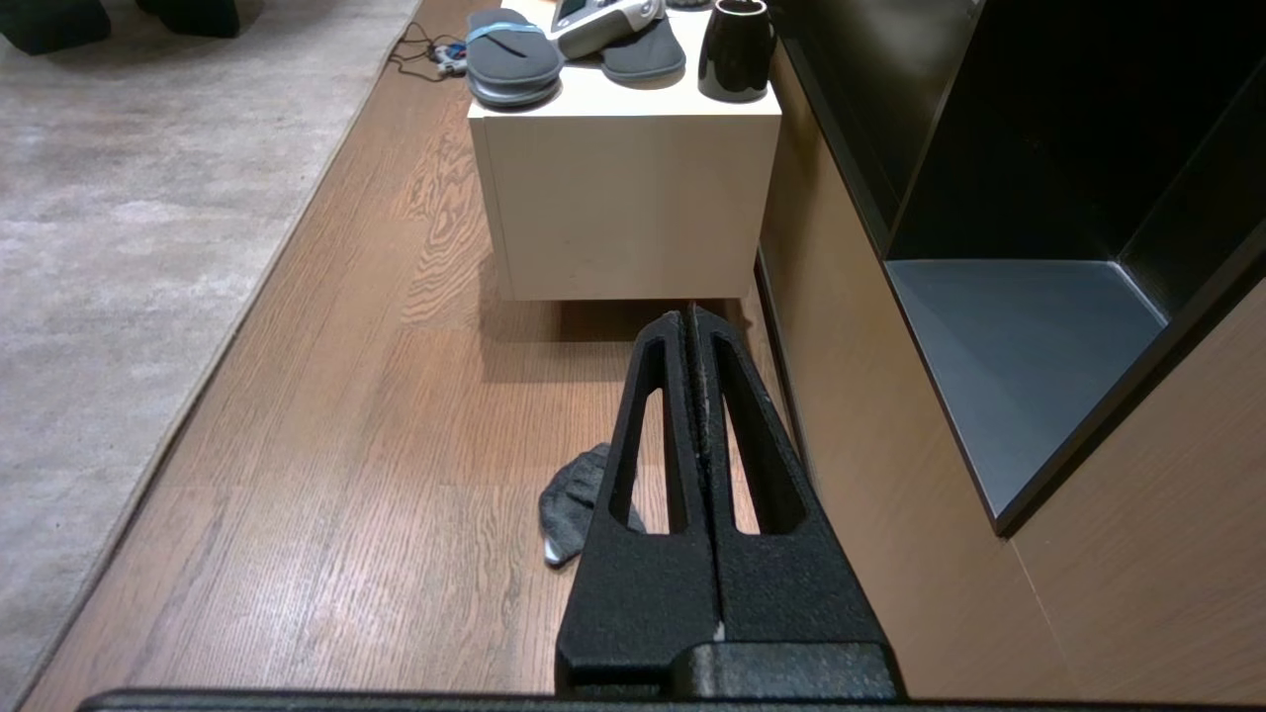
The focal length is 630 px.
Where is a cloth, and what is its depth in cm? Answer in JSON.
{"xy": [580, 495], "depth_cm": 81.4}
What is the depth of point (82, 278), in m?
1.142
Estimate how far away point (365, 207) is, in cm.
132.3
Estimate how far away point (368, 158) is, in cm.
145.1
